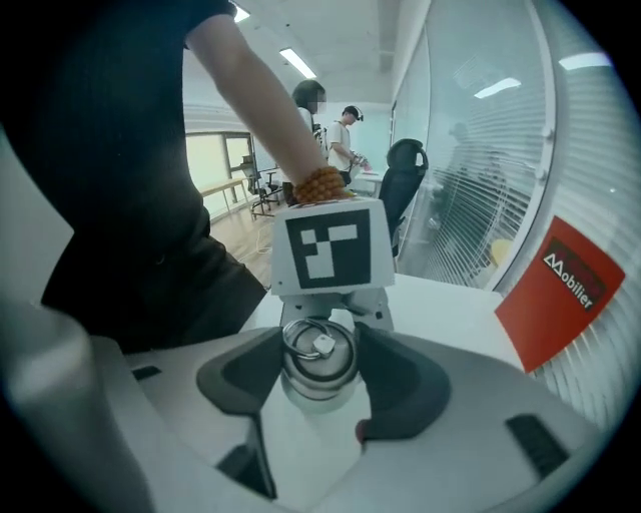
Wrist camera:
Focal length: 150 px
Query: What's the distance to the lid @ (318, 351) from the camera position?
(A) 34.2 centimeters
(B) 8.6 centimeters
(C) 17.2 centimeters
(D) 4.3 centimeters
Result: (B)
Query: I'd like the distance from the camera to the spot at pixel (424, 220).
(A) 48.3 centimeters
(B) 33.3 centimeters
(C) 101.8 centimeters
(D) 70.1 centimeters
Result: (C)
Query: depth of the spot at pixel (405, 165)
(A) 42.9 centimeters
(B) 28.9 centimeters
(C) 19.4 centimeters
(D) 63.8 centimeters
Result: (D)
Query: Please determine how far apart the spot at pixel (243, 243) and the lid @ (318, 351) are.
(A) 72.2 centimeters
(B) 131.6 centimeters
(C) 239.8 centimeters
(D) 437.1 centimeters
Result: (C)
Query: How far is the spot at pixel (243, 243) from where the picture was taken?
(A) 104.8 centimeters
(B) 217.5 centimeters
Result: (B)
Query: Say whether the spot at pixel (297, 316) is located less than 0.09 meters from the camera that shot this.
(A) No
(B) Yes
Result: (A)
